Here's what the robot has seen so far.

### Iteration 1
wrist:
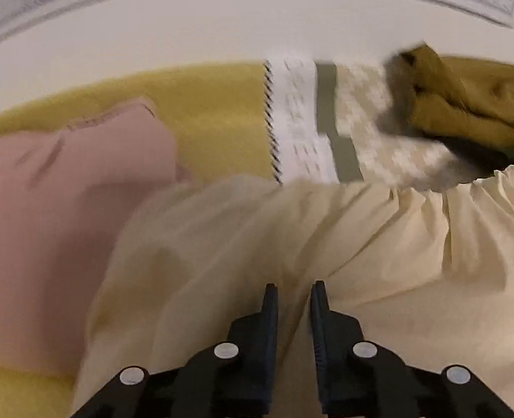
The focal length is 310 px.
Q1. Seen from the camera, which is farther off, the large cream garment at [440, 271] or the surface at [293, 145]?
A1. surface at [293, 145]

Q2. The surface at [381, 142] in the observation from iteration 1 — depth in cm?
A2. 26.8


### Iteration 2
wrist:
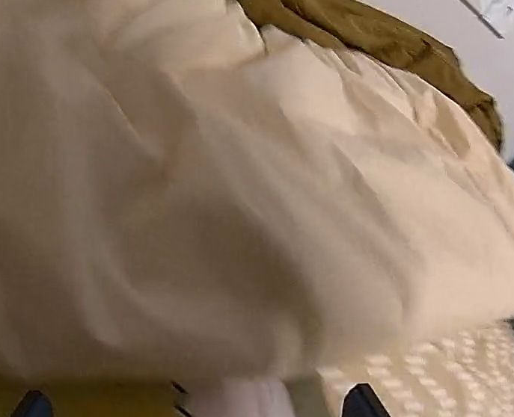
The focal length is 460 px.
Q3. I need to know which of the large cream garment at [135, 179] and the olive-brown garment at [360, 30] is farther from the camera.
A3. olive-brown garment

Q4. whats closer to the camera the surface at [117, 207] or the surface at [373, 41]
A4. surface at [117, 207]

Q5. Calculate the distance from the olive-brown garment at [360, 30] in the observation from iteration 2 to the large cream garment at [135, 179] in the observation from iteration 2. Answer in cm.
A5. 41.7

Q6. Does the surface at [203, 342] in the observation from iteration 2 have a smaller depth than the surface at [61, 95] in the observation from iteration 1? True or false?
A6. True.

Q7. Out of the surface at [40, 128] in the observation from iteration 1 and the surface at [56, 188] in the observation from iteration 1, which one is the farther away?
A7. surface at [40, 128] in the observation from iteration 1

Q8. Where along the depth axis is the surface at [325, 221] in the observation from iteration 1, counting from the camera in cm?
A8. 14.7

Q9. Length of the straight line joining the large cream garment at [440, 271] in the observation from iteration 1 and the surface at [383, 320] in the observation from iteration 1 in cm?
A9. 4.5

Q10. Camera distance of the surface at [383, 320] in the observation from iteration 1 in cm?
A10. 11.8

